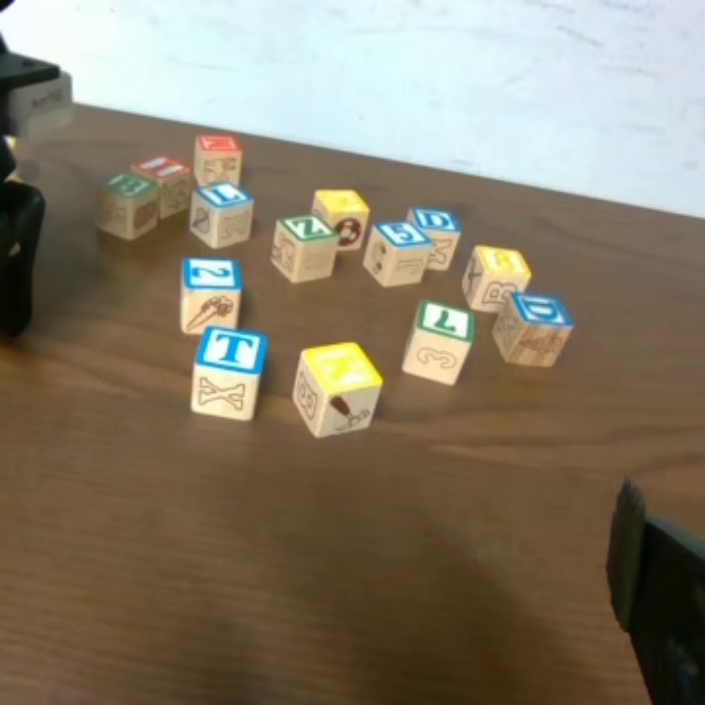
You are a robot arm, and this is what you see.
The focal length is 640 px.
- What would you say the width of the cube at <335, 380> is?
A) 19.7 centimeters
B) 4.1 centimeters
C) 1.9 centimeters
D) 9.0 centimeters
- B)
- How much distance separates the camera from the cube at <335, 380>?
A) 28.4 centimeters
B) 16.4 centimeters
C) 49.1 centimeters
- A)
